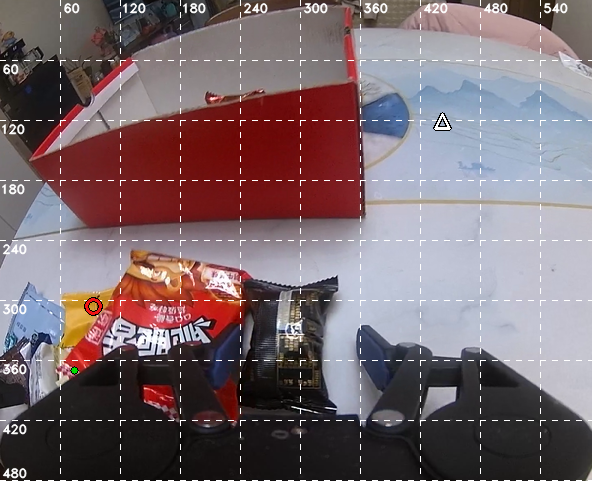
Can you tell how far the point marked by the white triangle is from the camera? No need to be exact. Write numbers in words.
twenty-seven centimetres

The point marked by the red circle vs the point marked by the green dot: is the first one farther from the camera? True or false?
true

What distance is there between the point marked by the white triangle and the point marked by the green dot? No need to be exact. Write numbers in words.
thirty-six centimetres

